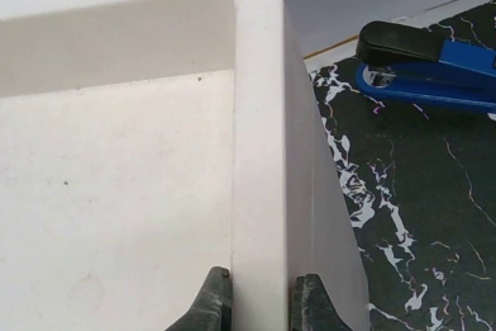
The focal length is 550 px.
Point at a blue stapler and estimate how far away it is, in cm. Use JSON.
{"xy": [425, 69], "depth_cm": 43.7}
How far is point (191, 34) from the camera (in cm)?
17.8
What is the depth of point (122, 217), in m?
0.182
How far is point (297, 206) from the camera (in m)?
0.146
